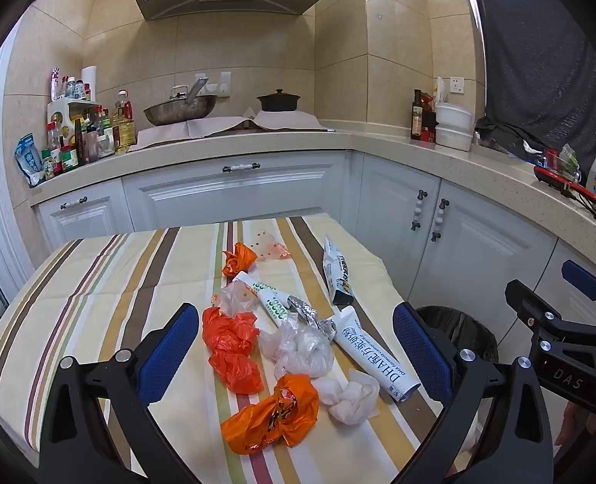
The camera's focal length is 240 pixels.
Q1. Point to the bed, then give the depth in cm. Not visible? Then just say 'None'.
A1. None

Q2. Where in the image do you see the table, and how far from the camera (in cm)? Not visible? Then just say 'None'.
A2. (96,283), 30 centimeters

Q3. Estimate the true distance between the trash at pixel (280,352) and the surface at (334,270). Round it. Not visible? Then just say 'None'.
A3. 15 centimeters

